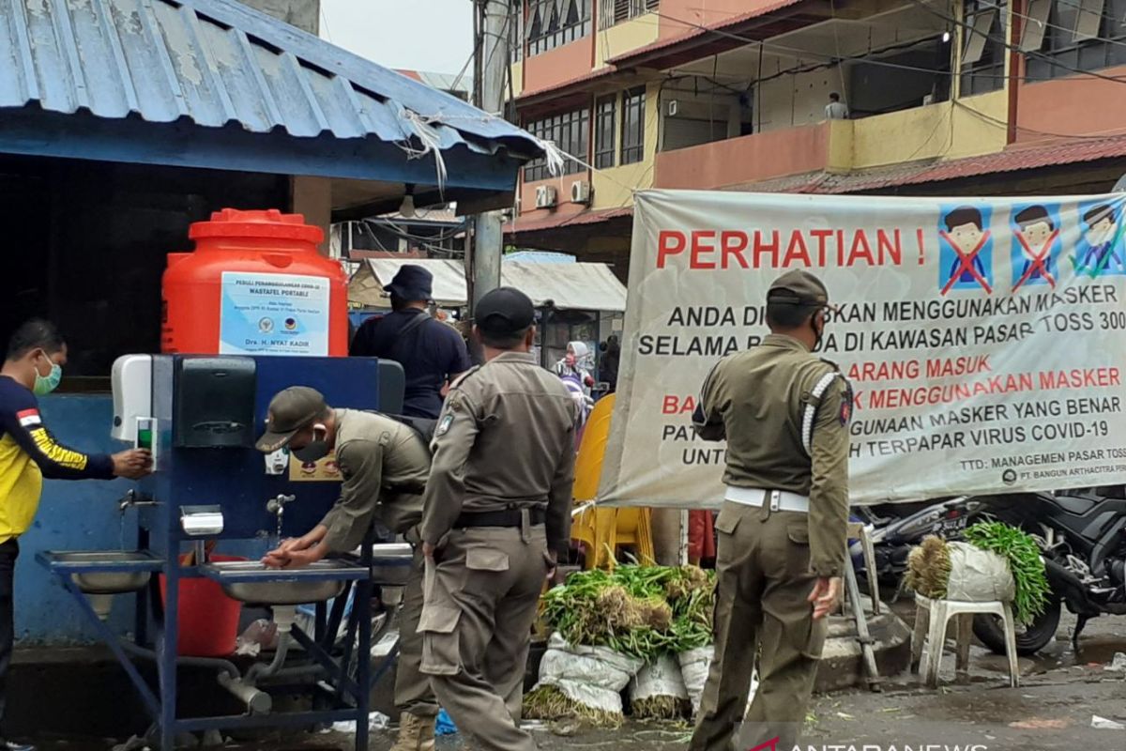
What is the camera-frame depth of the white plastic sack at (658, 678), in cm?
620.7
